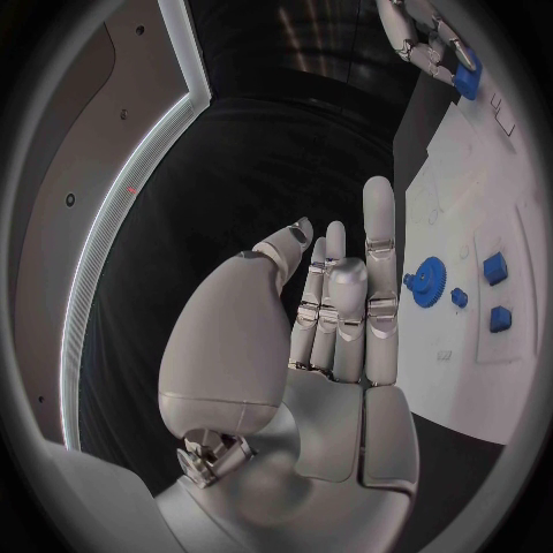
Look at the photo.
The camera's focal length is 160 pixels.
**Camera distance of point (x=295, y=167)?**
0.725 metres

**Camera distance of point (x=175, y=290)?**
0.643 metres

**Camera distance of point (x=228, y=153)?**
0.830 metres

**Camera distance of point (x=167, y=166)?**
0.945 metres

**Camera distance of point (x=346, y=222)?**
0.622 metres

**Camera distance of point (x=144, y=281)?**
0.692 metres

